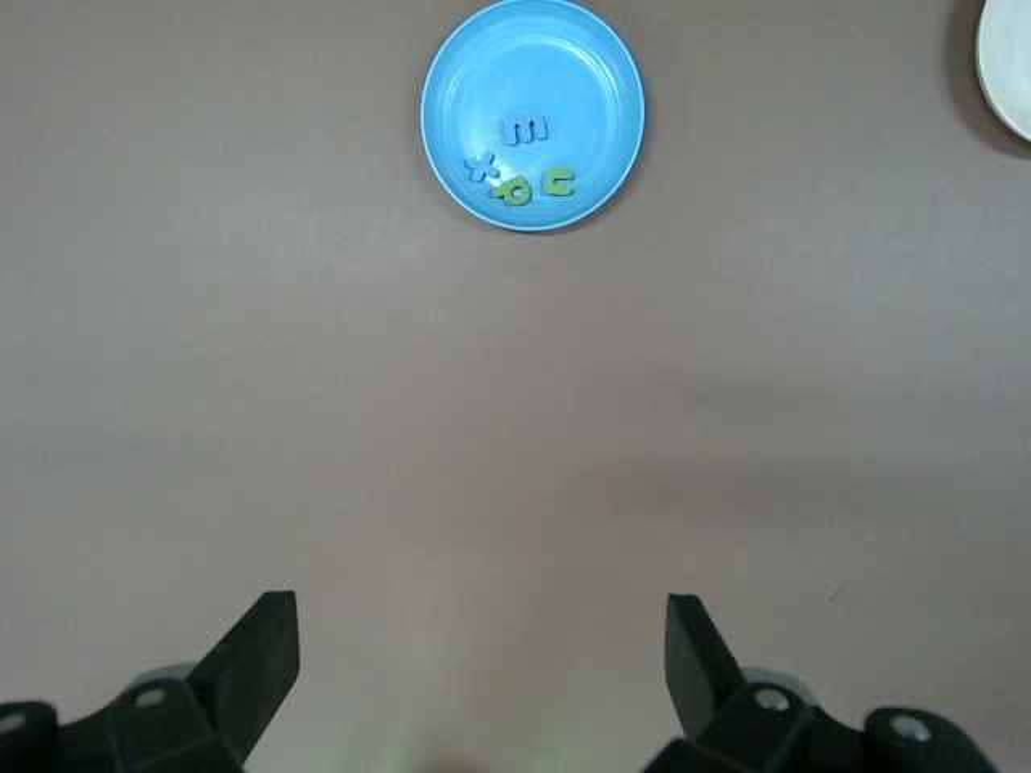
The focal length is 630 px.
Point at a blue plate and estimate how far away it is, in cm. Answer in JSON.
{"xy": [606, 73], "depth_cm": 55.8}
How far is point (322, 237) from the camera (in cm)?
60.2
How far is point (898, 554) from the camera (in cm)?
62.8
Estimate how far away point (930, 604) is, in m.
0.635
